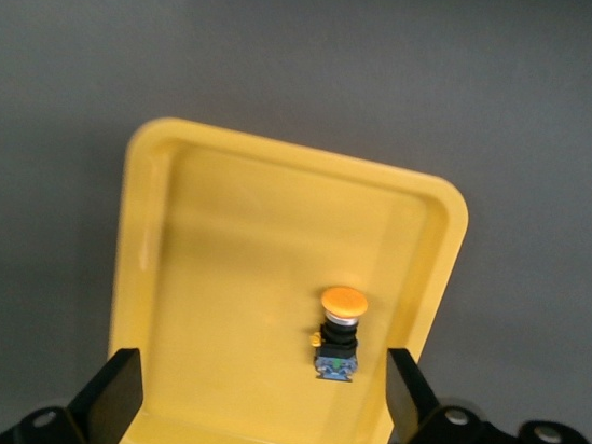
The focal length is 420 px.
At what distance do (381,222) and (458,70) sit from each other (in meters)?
0.130

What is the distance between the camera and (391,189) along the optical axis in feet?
1.111

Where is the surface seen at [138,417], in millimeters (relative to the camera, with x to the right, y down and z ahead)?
(-160, 198, 418)

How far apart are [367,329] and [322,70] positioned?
8.88 inches

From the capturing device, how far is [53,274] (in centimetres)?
38.0

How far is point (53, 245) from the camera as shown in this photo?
371 millimetres

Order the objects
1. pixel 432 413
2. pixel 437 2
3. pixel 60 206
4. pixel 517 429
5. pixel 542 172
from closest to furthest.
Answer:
pixel 432 413 → pixel 437 2 → pixel 542 172 → pixel 60 206 → pixel 517 429

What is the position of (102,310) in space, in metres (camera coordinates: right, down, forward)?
(-0.183, 0.084, 0.389)

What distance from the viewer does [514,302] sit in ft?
1.201

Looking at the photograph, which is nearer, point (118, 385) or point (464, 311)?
point (118, 385)

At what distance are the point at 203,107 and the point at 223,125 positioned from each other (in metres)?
0.021

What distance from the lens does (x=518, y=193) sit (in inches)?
13.25

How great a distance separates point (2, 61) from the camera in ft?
1.062

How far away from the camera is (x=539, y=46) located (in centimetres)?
30.4

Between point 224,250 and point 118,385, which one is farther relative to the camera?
point 224,250

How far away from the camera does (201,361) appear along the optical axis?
0.399m

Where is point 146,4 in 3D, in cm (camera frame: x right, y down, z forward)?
(-11.3, -16.4, 30.6)

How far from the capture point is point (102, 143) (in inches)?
13.40

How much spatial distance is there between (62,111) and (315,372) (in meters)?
0.320

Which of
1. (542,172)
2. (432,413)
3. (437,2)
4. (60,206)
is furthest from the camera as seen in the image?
(60,206)

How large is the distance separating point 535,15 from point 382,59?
0.110 m

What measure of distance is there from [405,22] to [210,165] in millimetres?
183

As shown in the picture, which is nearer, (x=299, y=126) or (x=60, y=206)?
(x=299, y=126)
